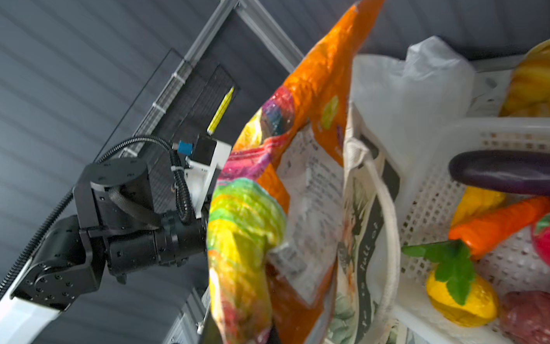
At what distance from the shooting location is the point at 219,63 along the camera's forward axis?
71.3 centimetres

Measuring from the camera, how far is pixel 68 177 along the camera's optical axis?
55.1 centimetres

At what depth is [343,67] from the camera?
98 millimetres

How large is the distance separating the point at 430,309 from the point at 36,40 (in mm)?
813

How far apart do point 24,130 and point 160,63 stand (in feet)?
1.08

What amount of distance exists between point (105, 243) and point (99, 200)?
0.06 m

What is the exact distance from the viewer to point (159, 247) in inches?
11.32

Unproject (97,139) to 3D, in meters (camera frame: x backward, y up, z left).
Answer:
(-0.571, 0.072, 0.427)

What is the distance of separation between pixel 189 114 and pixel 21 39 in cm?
37.6

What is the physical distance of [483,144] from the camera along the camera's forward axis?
390 millimetres

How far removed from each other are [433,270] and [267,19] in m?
0.69

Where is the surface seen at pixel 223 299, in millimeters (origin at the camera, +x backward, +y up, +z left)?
(-61, -28, 13)

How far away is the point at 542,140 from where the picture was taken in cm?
34.7

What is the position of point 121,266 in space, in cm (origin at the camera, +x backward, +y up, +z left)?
(-27.6, -9.8, 17.2)

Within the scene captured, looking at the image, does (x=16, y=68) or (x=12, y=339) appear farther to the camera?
(x=16, y=68)

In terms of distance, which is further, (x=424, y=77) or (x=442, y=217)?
(x=424, y=77)

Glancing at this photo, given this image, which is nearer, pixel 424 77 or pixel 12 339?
pixel 12 339

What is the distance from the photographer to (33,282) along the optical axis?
0.804ft

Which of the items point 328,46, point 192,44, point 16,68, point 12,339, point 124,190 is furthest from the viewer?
point 192,44

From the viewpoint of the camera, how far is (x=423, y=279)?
1.345 feet

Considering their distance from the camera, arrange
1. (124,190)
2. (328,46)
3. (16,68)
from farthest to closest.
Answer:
(16,68), (124,190), (328,46)

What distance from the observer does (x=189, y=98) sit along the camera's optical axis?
67.2 cm

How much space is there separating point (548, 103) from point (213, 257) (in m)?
0.52
